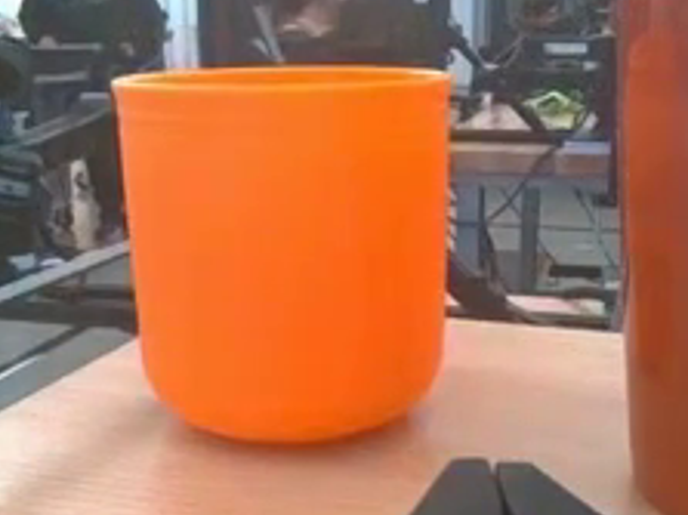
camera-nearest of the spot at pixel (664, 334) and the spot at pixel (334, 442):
the spot at pixel (664, 334)
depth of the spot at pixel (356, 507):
23.0 cm
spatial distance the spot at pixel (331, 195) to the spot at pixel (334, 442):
6.8 cm
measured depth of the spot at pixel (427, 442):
26.3 cm
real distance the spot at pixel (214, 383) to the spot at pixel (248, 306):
2.3 cm
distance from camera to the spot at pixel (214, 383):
25.4 cm
